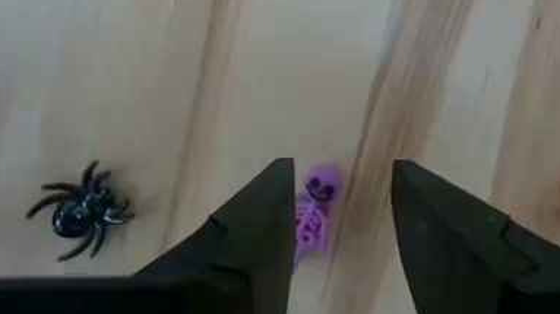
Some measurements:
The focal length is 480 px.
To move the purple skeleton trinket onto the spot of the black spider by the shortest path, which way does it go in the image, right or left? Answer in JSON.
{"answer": "left"}

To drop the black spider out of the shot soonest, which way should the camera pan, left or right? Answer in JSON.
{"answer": "right"}

